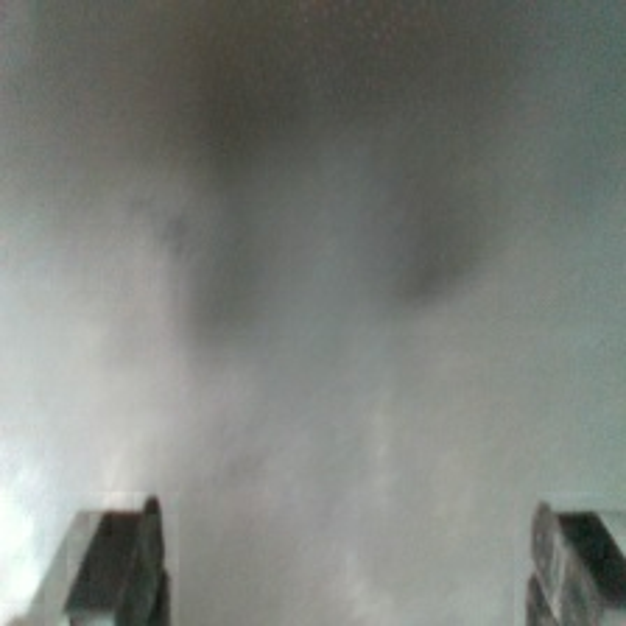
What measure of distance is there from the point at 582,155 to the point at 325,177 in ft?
0.209

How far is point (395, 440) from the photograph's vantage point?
11.6 centimetres

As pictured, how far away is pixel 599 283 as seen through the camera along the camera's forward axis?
116 mm

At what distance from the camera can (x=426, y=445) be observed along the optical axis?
0.118 m

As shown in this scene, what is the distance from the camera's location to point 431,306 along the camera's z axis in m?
0.110

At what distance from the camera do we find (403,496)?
4.71 inches

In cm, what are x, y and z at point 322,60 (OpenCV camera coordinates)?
(0.1, -3.0, 9.6)

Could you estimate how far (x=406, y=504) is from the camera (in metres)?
0.120

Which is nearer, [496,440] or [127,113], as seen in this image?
[127,113]

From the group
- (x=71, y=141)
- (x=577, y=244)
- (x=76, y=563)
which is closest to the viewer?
(x=76, y=563)

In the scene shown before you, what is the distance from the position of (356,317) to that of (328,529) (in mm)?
34

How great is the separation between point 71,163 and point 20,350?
27 mm

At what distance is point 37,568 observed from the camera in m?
0.109

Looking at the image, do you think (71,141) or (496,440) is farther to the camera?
(496,440)

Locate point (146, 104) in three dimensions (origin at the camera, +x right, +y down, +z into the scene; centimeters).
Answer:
(-3.6, -2.4, 9.3)

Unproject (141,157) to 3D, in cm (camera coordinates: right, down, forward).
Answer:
(-3.8, -1.8, 9.5)

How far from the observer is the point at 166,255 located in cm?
9.9

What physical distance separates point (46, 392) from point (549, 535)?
0.350ft

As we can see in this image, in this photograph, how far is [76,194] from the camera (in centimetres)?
9.4

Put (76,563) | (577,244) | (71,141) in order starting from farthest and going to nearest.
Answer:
1. (577,244)
2. (71,141)
3. (76,563)

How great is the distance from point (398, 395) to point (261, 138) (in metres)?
0.050

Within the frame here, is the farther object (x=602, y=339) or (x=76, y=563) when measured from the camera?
(x=602, y=339)

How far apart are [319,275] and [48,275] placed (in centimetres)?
6.0
